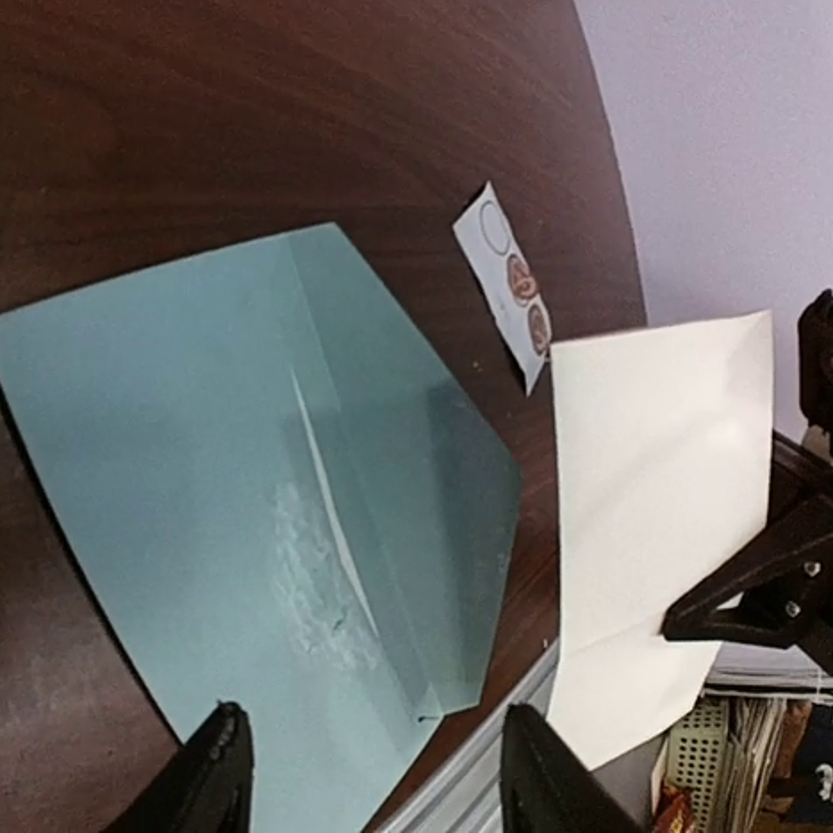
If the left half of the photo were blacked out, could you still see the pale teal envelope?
no

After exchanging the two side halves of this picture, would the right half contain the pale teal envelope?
yes

